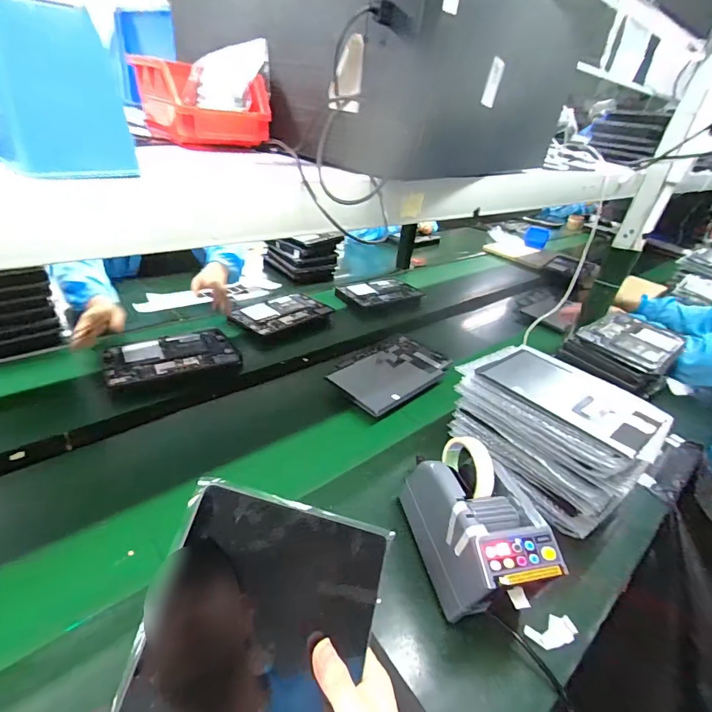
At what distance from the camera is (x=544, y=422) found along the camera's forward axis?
1.983 feet

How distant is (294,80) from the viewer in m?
0.466

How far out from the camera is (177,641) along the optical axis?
49.2 cm

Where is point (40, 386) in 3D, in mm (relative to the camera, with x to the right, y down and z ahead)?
(-658, 68, 831)

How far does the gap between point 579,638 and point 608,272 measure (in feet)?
3.197

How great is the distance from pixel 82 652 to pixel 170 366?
1.718 ft

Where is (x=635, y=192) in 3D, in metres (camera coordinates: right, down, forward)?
(0.697, -0.402, 1.043)

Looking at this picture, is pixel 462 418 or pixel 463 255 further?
pixel 463 255

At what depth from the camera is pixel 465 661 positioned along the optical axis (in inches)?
18.37

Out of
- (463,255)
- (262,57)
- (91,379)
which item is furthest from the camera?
(463,255)

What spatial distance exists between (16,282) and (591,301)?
1429 mm

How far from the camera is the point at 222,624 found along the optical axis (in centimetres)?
56.7

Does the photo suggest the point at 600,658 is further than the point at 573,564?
Yes

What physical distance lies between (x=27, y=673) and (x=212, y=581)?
0.759ft

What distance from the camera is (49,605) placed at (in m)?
0.463

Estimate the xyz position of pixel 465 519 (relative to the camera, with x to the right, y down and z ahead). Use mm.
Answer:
(129, 196, 467)

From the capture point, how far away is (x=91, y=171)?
0.274 metres

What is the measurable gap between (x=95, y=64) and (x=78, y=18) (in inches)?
0.82

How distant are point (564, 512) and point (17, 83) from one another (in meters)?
0.757

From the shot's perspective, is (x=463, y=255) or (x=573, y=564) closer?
(x=573, y=564)

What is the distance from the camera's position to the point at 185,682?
47.5cm

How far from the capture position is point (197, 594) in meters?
0.551

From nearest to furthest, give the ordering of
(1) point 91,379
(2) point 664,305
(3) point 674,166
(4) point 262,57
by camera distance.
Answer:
(4) point 262,57
(1) point 91,379
(3) point 674,166
(2) point 664,305
